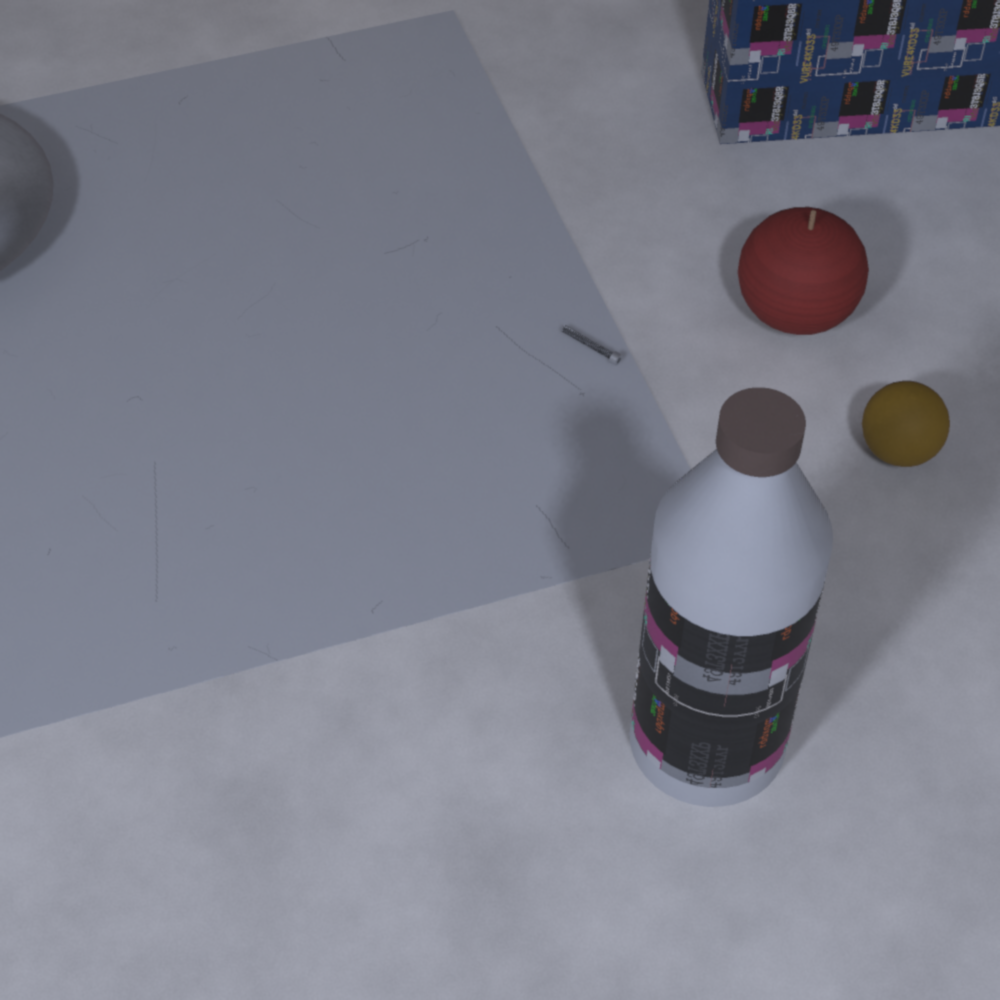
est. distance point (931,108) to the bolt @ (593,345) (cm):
24.2
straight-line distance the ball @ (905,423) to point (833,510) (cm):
5.1
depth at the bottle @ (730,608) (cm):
77.1
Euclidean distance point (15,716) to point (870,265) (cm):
47.5
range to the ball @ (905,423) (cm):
96.5
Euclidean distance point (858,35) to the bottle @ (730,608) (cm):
42.3
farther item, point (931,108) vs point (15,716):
point (931,108)
